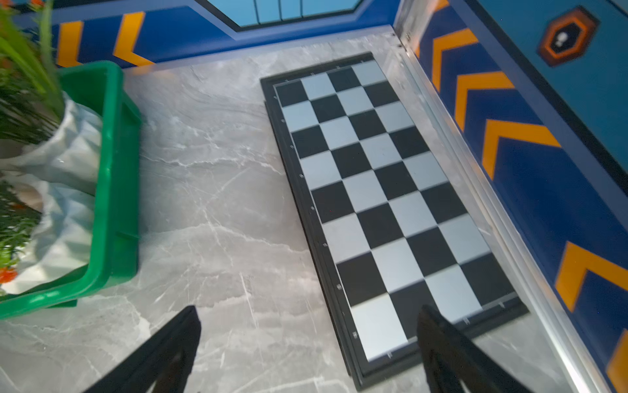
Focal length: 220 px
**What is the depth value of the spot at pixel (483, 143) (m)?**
roughly 0.326 m

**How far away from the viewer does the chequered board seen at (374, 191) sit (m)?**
roughly 0.226 m

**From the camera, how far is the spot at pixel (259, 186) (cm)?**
roughly 26.9 cm

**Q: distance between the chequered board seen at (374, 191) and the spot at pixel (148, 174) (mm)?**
roughly 272 mm

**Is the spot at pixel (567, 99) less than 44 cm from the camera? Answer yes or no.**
yes

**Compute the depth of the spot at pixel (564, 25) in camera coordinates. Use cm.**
roughly 21.7 cm

